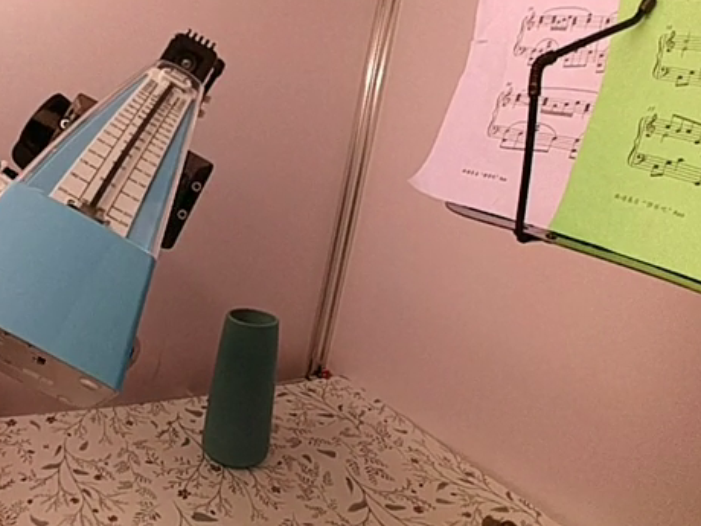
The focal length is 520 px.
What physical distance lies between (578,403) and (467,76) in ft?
1.928

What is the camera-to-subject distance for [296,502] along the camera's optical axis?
63.8 centimetres

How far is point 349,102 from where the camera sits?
0.975 m

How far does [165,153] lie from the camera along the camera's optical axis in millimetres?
252

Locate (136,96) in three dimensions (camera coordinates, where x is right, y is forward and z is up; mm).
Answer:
(-118, 264, 94)

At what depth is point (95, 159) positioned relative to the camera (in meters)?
0.222

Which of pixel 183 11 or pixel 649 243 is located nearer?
pixel 649 243

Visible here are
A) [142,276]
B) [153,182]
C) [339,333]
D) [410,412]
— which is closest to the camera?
[142,276]

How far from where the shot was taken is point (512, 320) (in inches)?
30.64

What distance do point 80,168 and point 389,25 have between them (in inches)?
34.42

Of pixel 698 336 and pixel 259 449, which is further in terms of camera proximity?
pixel 259 449

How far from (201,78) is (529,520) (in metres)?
0.715

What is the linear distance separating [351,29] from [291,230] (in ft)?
1.324

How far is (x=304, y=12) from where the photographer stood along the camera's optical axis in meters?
0.846

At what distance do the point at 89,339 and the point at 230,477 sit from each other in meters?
0.558

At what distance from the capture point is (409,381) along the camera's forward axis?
932 millimetres

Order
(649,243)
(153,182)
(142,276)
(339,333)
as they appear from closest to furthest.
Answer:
1. (649,243)
2. (142,276)
3. (153,182)
4. (339,333)

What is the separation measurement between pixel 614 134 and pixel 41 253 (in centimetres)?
23.6

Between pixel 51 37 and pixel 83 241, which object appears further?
pixel 51 37

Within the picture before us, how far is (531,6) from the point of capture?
236 mm

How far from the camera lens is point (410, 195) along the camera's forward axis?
0.936 metres

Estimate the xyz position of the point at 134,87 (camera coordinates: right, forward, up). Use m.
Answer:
(-0.122, 0.269, 0.102)

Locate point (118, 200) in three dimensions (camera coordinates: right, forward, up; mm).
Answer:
(-103, 215, 29)
